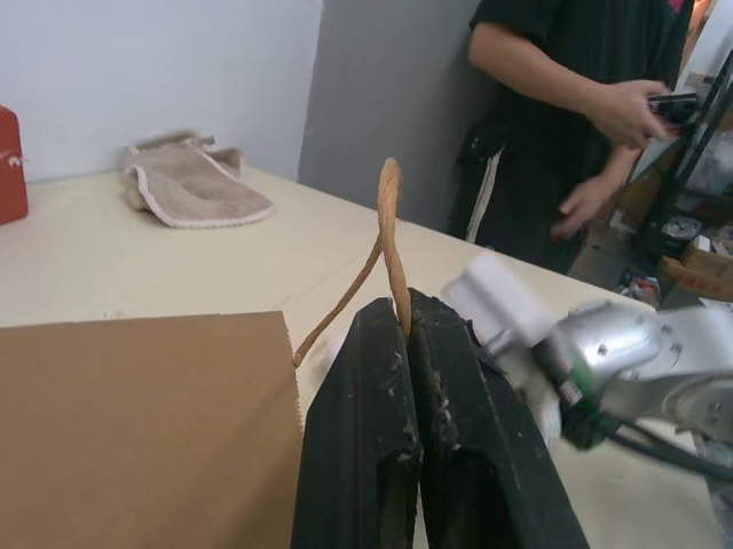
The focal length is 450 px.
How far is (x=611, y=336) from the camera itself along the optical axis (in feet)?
0.754

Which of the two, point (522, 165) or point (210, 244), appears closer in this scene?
point (210, 244)

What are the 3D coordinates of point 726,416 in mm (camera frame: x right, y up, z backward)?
(189, -73, -233)

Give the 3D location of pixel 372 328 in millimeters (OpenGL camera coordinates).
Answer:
(1, -8, -74)

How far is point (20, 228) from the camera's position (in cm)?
47.2

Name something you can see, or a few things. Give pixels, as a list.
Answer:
- tan cord handle (389, 235)
- person (572, 103)

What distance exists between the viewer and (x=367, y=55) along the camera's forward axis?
916 mm

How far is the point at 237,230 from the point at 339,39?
565 millimetres

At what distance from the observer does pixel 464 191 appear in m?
0.980

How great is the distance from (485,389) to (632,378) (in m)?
0.200

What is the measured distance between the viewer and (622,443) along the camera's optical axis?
0.866 feet

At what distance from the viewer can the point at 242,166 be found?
74.7 centimetres

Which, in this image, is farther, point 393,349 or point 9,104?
point 9,104

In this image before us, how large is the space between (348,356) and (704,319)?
0.252 meters

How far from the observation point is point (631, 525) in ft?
0.969

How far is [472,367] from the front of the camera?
2.57 inches

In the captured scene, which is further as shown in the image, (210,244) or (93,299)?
(210,244)

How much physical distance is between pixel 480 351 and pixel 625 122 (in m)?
0.822
